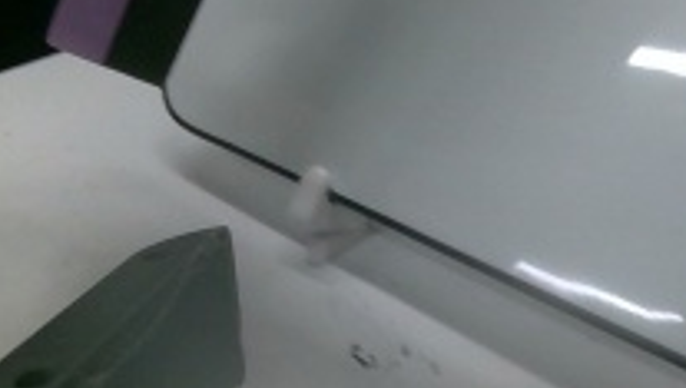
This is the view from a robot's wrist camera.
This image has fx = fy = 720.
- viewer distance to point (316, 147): 26.8 cm
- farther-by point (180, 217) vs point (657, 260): 14.5 cm
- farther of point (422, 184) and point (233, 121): point (233, 121)
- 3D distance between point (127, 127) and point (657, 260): 30.1 cm
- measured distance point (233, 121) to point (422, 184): 10.4 cm
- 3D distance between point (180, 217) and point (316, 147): 8.0 cm
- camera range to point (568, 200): 19.3 cm
